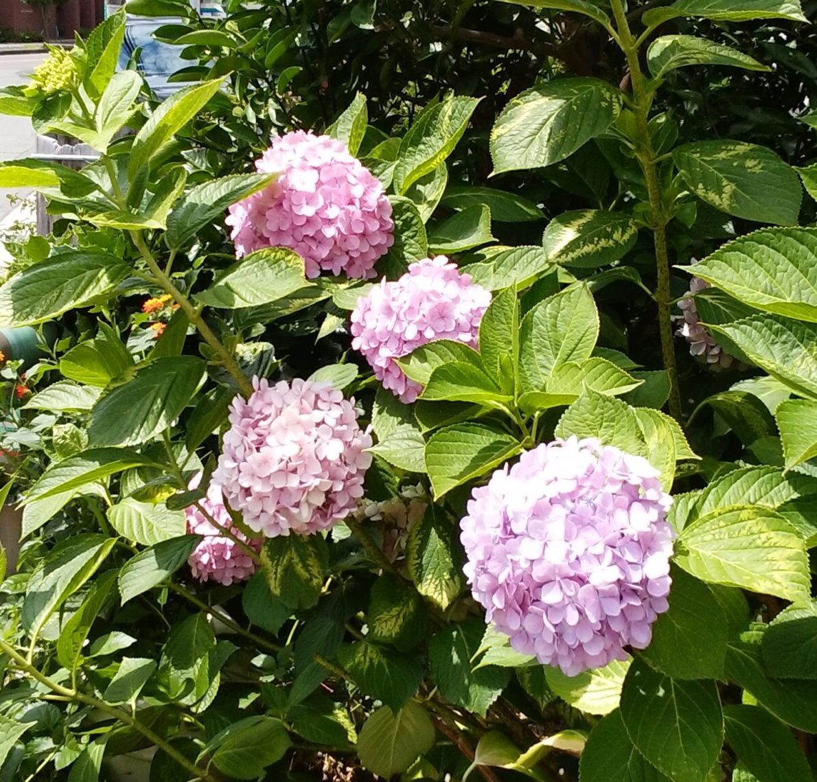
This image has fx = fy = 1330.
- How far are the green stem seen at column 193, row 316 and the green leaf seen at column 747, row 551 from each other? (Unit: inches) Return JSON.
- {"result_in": 21.7}
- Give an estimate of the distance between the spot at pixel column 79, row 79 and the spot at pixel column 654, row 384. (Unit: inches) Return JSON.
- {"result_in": 22.5}
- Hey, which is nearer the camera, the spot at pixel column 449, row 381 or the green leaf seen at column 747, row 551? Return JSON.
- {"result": "green leaf seen at column 747, row 551"}
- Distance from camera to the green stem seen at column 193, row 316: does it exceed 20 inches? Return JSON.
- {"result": true}
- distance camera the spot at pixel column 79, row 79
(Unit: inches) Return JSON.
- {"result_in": 45.9}
